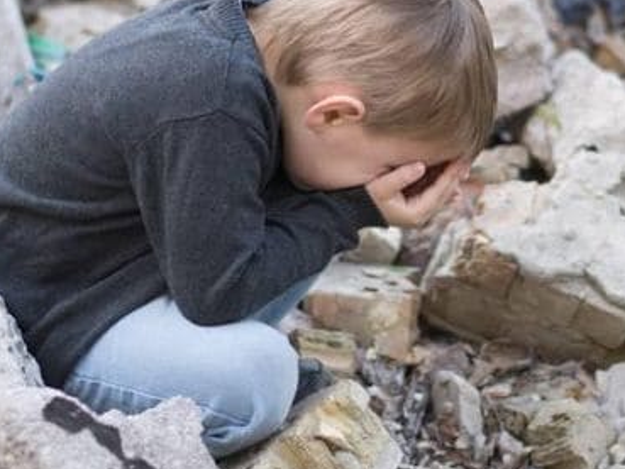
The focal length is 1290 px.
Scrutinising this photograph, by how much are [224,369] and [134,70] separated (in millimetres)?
589

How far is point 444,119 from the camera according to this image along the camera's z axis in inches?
93.4

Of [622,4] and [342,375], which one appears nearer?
[342,375]

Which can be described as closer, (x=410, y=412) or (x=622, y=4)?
(x=410, y=412)

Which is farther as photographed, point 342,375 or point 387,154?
point 342,375

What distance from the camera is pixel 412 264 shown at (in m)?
3.69

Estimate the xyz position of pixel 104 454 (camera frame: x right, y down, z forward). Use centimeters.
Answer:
(-34, 35, 212)

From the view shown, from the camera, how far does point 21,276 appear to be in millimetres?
2607

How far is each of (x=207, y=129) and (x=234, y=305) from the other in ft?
1.23

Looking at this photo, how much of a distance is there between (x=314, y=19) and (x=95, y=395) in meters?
0.86

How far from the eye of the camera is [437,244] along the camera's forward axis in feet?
11.9

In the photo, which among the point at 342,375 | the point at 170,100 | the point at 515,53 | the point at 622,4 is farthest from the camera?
the point at 622,4

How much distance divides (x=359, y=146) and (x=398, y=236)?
1.30 m

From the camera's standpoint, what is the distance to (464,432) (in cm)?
319

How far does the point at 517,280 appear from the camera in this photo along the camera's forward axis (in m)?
3.35

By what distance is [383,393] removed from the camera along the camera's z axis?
3281 mm

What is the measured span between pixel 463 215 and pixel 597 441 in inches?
31.4

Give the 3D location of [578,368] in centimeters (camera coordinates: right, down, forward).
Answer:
(70, 35, 345)

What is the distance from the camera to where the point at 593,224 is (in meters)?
3.44

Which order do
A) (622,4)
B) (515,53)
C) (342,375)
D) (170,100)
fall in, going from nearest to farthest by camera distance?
1. (170,100)
2. (342,375)
3. (515,53)
4. (622,4)

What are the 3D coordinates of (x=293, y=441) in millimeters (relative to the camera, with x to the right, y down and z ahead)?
(-36, 400, 2557)

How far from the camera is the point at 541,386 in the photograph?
11.2 ft

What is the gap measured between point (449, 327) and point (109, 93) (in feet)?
4.90
